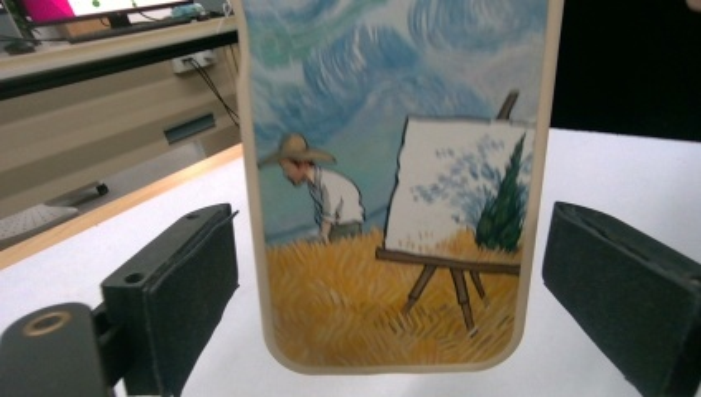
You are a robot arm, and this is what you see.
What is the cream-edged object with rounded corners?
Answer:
a phone case
depth from camera for the painted phone case near (397, 181)
Answer:
8.0 centimeters
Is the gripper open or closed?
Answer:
open
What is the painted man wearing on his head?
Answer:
a straw hat
